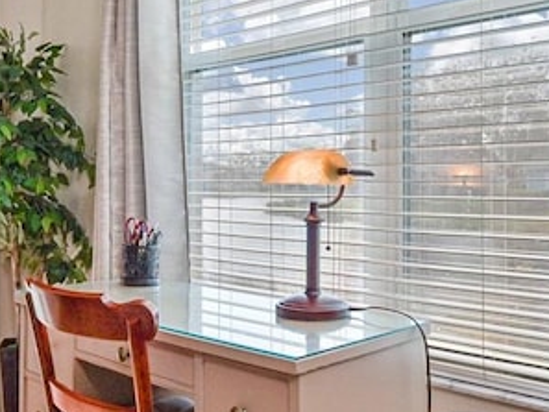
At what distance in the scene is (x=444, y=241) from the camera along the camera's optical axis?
1723 mm

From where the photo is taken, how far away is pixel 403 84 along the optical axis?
179cm

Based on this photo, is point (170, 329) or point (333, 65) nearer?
point (170, 329)

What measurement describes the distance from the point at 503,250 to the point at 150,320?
2.86ft

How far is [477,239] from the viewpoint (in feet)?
5.42

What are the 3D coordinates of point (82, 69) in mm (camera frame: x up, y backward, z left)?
(597, -2820, 840)

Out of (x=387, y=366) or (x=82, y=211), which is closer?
(x=387, y=366)

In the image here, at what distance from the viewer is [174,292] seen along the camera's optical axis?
75.8 inches

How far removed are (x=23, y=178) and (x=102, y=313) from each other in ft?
4.61

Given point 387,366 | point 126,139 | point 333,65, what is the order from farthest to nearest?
point 126,139 → point 333,65 → point 387,366

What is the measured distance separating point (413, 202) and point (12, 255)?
167 cm

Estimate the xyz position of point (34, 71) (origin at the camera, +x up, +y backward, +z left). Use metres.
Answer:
(0.55, -2.62, 0.98)

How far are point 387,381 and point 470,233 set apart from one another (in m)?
0.45

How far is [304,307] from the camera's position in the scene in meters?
1.55

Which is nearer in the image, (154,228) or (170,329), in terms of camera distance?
(170,329)

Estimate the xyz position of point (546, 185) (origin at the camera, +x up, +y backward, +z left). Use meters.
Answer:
(0.05, -1.54, -0.62)

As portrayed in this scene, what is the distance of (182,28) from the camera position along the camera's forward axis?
2371mm

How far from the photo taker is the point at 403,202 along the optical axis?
180 cm

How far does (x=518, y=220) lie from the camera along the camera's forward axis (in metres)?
1.58

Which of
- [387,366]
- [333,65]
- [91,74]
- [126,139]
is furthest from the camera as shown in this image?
[91,74]

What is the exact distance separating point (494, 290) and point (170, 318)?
2.58 ft

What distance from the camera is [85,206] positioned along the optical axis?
9.29 ft

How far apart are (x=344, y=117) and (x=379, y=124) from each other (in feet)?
0.40
